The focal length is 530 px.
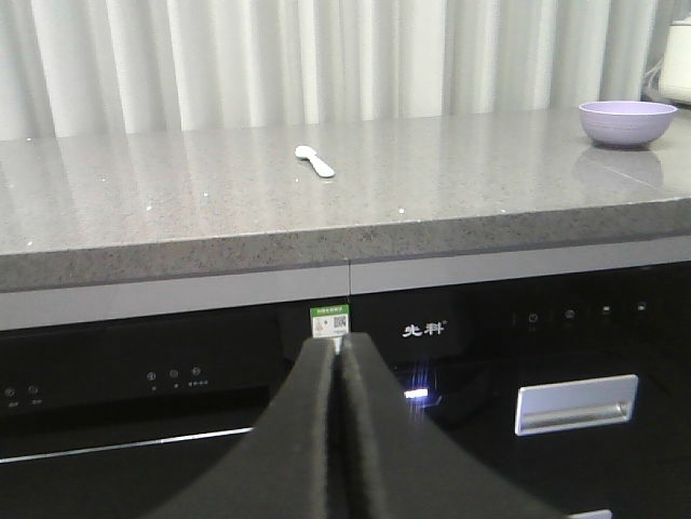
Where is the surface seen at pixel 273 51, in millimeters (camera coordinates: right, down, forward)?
(-123, -383, 1115)

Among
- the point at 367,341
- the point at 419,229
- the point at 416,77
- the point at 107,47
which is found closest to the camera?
the point at 367,341

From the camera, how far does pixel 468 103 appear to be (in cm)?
119.8

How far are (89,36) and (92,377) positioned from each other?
2.552 ft

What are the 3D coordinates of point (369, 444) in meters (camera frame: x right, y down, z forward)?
(0.005, 0.030, 0.078)

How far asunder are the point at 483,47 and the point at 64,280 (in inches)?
37.22

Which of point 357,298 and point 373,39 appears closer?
point 357,298

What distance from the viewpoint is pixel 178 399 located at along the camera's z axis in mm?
617

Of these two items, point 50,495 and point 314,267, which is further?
point 50,495

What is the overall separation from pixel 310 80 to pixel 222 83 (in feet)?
0.616

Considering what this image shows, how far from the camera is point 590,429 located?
28.32 inches

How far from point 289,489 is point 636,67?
4.568 ft

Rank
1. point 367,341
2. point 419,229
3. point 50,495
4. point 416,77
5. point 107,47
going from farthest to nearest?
point 416,77 → point 107,47 → point 50,495 → point 419,229 → point 367,341

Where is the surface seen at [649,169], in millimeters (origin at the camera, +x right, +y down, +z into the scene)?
(413, -88, 706)

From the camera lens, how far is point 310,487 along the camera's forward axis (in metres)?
0.065

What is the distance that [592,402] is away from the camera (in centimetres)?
70.3

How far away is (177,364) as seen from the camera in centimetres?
60.0

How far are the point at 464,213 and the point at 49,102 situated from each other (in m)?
0.926

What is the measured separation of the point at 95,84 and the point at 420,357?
89.6cm

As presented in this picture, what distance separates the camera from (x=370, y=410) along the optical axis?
0.086 meters

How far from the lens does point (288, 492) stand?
6.4 cm

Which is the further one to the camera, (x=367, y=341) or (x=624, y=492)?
(x=624, y=492)

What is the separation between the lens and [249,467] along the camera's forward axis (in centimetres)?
7.0
